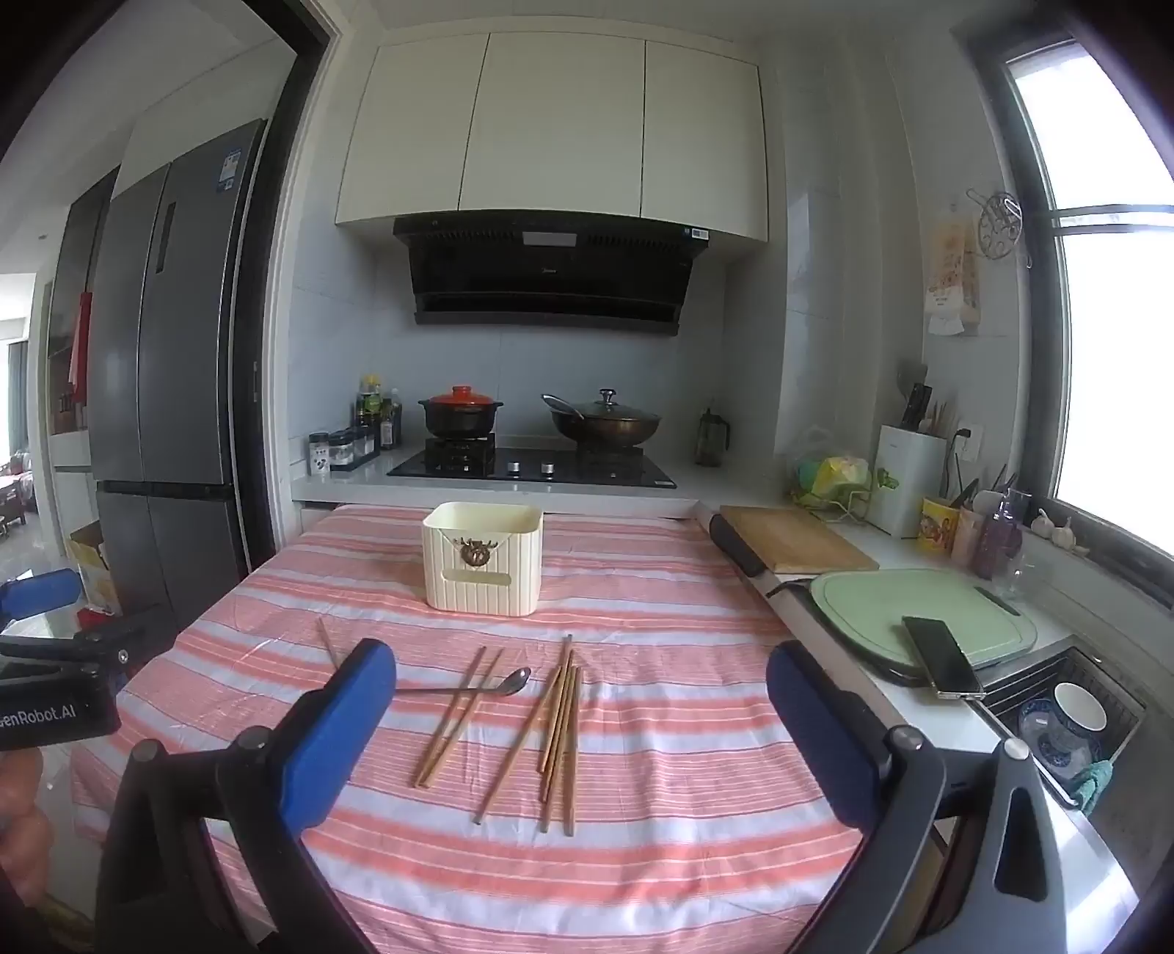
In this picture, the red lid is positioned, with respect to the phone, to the left.
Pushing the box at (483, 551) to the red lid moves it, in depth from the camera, farther
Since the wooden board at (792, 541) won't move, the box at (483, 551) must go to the right in the image to meet it.
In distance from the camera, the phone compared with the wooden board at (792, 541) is closer.
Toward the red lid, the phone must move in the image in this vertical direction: up.
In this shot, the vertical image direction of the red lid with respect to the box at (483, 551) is up.
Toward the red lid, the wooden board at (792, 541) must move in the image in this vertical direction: up.
